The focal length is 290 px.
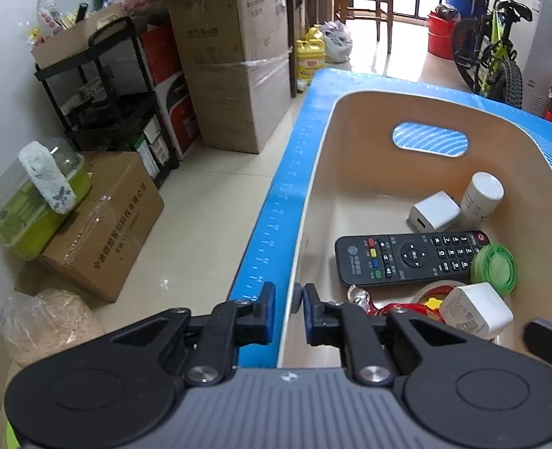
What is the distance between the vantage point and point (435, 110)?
22.4 centimetres

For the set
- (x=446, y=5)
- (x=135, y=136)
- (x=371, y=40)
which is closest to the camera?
(x=135, y=136)

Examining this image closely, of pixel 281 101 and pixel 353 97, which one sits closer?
pixel 353 97

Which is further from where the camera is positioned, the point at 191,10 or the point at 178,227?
the point at 178,227

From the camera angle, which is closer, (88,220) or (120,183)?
(88,220)

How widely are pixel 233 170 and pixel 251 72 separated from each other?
13.96 inches

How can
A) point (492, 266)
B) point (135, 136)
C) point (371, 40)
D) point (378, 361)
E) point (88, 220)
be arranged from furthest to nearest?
1. point (371, 40)
2. point (135, 136)
3. point (88, 220)
4. point (492, 266)
5. point (378, 361)

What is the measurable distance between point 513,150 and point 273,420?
295 millimetres

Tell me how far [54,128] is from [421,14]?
3.186m

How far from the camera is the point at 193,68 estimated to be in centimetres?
82.2

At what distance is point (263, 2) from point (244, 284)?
86.8 centimetres

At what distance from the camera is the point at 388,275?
0.712ft

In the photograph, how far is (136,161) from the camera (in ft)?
2.518

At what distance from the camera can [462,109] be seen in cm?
21.3

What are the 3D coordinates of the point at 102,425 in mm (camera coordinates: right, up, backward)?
(-33, -38, -38)

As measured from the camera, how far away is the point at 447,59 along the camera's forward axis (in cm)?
159.3

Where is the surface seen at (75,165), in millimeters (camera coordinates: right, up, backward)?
(-533, 151, -623)

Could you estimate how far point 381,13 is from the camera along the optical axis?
157.4 cm

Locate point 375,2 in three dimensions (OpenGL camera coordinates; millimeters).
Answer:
(704, 1609, -1565)

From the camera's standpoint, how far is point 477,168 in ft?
0.795

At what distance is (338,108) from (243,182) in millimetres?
781

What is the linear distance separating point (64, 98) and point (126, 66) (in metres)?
0.269

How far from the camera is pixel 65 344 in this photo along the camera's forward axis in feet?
1.674
